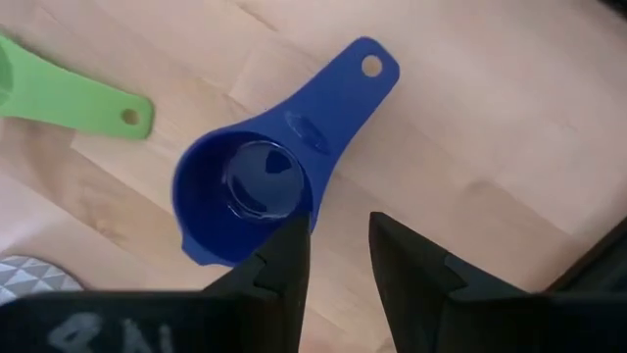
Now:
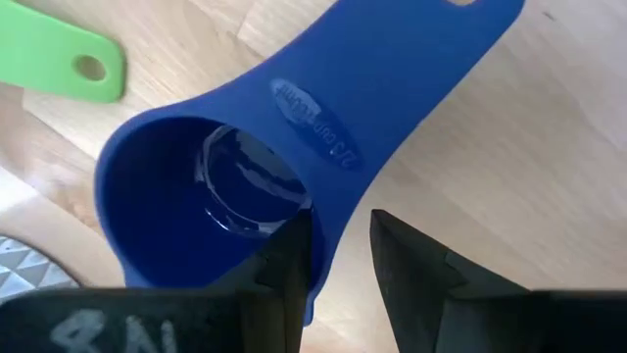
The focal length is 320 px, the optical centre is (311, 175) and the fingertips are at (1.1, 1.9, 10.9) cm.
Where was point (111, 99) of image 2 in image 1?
[141, 136]
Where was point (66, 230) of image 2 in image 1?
[85, 243]
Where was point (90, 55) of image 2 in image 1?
[132, 109]
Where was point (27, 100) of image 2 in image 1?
[75, 141]
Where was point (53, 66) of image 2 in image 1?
[106, 116]
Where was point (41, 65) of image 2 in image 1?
[98, 115]
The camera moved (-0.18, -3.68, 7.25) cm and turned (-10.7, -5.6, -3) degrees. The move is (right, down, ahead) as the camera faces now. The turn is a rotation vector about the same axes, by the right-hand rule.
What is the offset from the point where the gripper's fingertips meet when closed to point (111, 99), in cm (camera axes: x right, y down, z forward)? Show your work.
In image 1: (141, 136)
Lens distortion: small
With the camera's turn undone = (141, 136) rotated by (10.7, 5.6, 3) degrees = (177, 68)
Shift in x = 177 - 111 = 66 px
Pixels from centre = 177 - 311 = -134 px
Depth = (focal length × move right - pixels from centre × move ahead) / shift = (320 × (-0.18) - (-134) × 7.25) / 66 = (-57.6 - (-971.5)) / 66 = 913.9 / 66 = 13.8 cm
Right of the camera = (x - centre x) × depth / focal length = (111 - 311) × 13.8 / 320 = -8.6 cm
Down from the camera = (y - centre y) × depth / focal length = (99 - 175) × 13.8 / 320 = -3.3 cm
From the fingertips = (right, down, depth) - fingertips = (-8.6, -3.3, 13.8) - (1.1, 1.9, 10.9) = (-9.7, -5.2, 2.9) cm
Between the fingers? no
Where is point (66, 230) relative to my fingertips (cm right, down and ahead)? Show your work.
In image 1: (85, 243)
Lens distortion: small
With the camera's turn undone = (85, 243) rotated by (10.7, 5.6, 3) degrees = (131, 170)
Shift in x = 131 - 66 = 65 px
Pixels from centre = 131 - 311 = -180 px
Depth = (focal length × move right - pixels from centre × move ahead) / shift = (320 × (-0.18) - (-180) × 7.25) / 65 = (-57.6 - (-1305)) / 65 = 1247.4 / 65 = 19.2 cm
Right of the camera ≈ -14.9 cm
Down from the camera ≈ 3.4 cm
From the fingertips = (right, down, depth) - fingertips = (-14.9, 3.4, 19.2) - (1.1, 1.9, 10.9) = (-16.0, 1.5, 8.3) cm
Between the fingers? no
